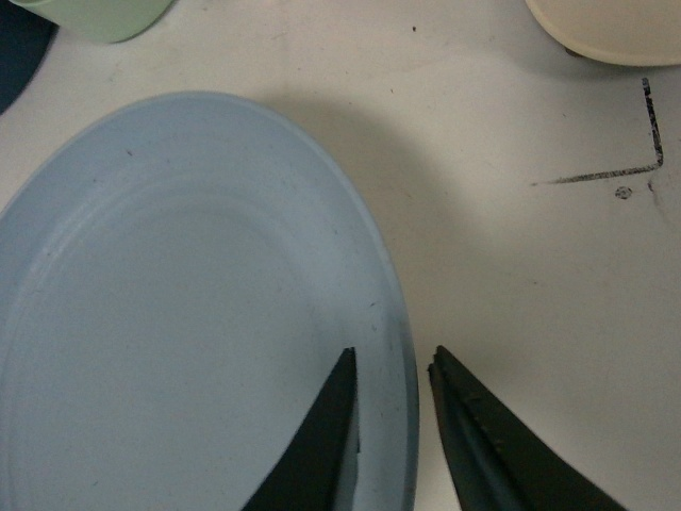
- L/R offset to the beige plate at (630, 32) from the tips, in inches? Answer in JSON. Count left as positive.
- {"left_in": -3.1}
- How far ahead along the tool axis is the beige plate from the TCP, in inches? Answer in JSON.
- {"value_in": 2.7}
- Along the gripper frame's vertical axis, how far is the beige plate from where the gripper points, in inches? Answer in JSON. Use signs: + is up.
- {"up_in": 2.6}
